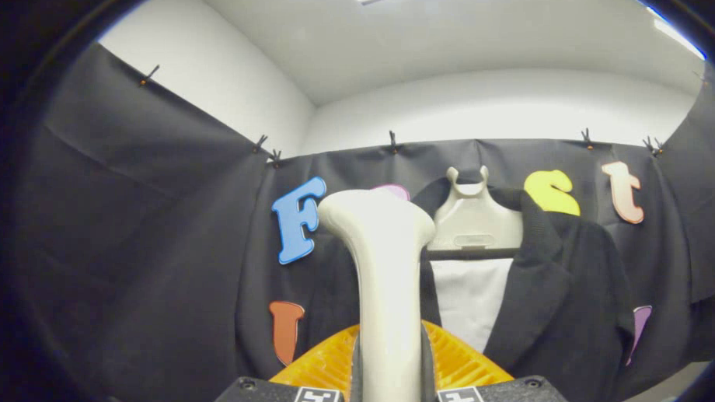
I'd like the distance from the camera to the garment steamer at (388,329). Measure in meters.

about 0.103 meters

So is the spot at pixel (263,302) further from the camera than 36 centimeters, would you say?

yes

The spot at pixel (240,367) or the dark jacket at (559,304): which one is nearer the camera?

the dark jacket at (559,304)

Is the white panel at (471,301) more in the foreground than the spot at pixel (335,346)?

no

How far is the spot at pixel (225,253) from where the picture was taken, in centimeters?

about 79.5 centimeters

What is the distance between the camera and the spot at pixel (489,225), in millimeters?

about 275 millimeters

